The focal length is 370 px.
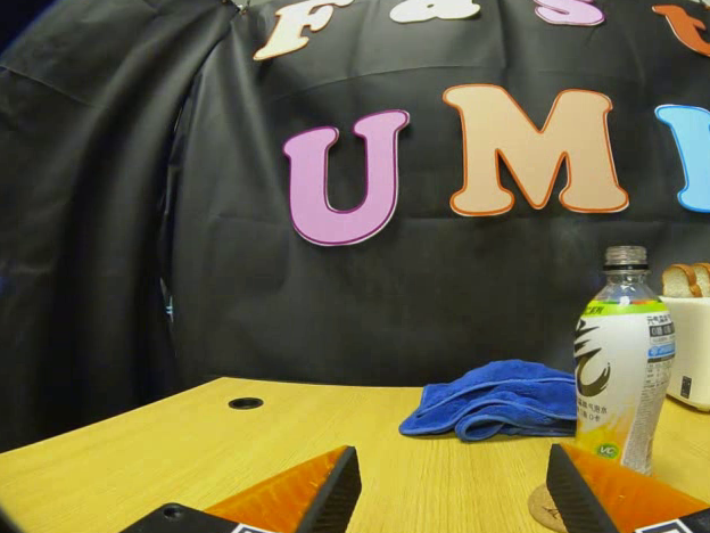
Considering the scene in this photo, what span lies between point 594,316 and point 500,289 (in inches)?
19.70

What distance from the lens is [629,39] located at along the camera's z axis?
56.3 centimetres

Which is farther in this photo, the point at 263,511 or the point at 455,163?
the point at 455,163

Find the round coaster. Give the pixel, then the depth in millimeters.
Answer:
(541, 506), 191 millimeters

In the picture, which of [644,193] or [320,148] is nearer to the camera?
[644,193]

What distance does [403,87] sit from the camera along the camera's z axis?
2.350 ft

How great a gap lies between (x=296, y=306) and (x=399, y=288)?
0.729 ft

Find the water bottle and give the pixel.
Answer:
(624, 366)

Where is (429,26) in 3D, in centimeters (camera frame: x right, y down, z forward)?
(12.9, -68.9, 72.6)

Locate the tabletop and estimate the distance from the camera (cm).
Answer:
(247, 404), 53.9 cm

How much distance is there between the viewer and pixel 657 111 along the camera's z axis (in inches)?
21.37

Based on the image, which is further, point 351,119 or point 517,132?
point 351,119

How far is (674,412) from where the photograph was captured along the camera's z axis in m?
0.30

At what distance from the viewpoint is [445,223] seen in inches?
26.73

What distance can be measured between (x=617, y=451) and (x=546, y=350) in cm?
52.2

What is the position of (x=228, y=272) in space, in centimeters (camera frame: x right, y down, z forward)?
(-27.5, 1.1, 75.4)

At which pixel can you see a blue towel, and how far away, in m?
(493, 401), 0.354 m

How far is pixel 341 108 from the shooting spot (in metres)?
0.77

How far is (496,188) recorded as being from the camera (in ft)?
2.07

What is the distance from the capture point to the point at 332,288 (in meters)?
0.75

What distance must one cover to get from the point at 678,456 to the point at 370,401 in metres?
0.45
